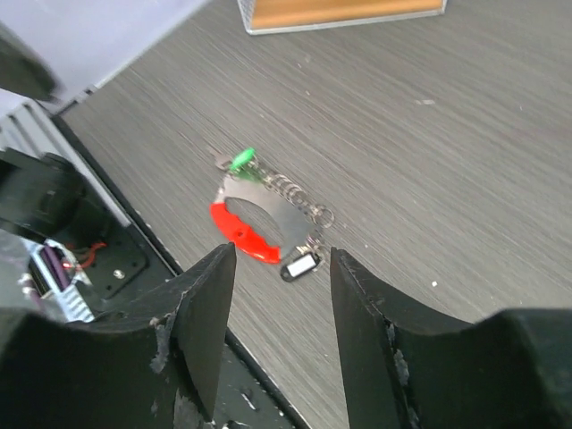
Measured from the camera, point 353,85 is 487 mm away.
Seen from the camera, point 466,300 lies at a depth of 350 mm.
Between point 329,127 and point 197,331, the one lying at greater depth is point 329,127.
